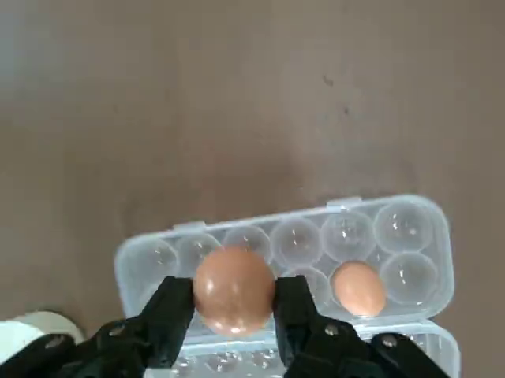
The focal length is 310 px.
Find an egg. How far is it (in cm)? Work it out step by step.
Location: (233, 283)
Edges: (193, 291), (274, 291)
Apparent size = 274 − 193 = 81 px
True size ≈ 3.3 cm
Distance = focal length × true size ÷ apparent size = 310 × 3.3 ÷ 81 = 12.6 cm
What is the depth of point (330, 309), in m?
0.289
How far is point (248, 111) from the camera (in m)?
0.303
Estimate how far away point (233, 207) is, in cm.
31.4
